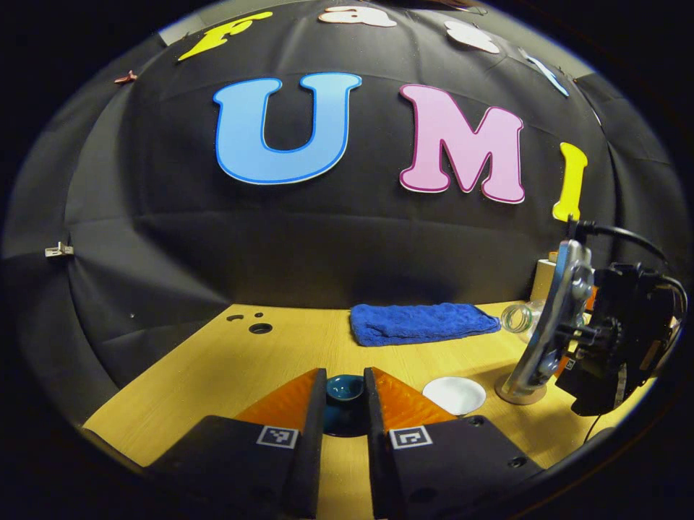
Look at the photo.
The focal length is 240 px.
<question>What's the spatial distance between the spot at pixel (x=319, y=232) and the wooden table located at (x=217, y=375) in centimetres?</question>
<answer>38.7</answer>
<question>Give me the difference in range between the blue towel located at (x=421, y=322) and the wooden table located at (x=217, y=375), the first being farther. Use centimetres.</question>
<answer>19.7</answer>
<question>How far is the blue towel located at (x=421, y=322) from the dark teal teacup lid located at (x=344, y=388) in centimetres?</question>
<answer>41.1</answer>
